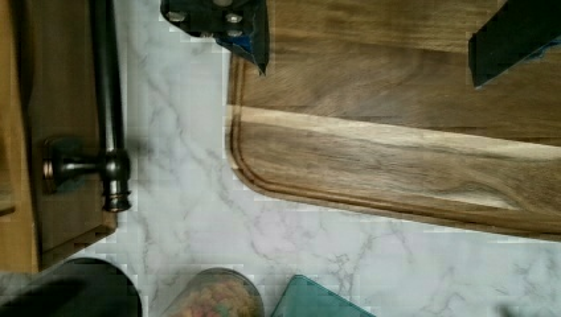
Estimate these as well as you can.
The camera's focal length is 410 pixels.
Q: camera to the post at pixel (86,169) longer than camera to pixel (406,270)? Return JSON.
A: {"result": false}
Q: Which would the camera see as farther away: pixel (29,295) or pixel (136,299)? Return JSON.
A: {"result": "pixel (136,299)"}
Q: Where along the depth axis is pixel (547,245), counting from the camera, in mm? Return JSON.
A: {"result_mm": 401}
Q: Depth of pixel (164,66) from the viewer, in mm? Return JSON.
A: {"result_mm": 424}
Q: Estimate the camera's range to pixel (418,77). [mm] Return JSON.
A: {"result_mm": 380}
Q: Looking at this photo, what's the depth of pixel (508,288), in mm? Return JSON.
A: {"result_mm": 411}
